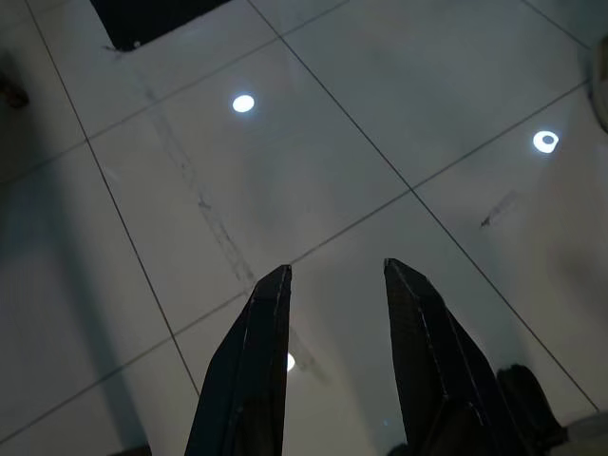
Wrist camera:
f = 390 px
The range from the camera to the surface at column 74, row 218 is 888 mm.
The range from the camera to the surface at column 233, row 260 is 808 mm.
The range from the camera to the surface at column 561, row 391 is 659 mm.
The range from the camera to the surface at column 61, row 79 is 1061 mm.
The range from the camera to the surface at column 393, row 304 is 105 mm.
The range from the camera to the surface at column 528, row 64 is 914 mm.
